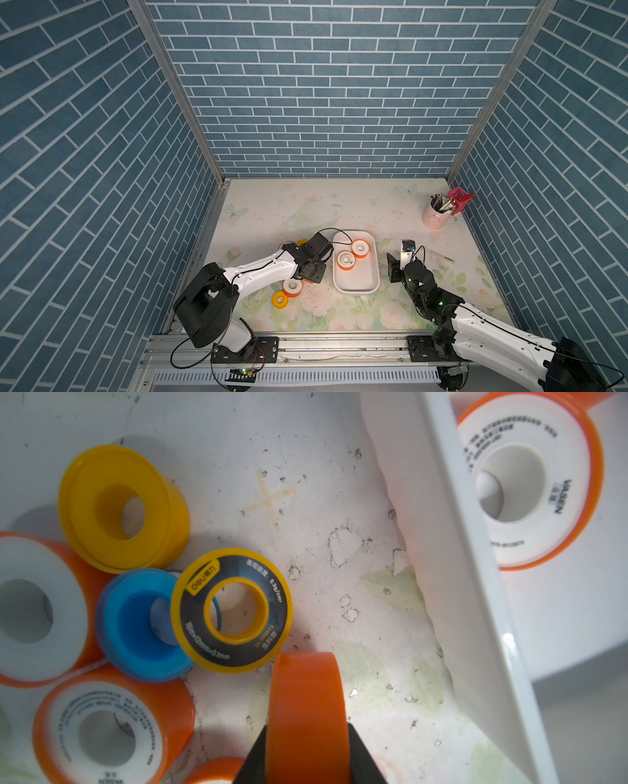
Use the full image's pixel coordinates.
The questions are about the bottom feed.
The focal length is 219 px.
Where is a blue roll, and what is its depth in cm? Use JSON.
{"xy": [142, 625], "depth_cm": 11.8}
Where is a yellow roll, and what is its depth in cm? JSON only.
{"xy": [118, 508], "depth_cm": 11.8}
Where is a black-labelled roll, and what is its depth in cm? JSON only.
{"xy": [230, 609], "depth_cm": 12.7}
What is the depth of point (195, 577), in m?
0.10
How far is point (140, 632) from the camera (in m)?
0.12
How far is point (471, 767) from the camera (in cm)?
13.9
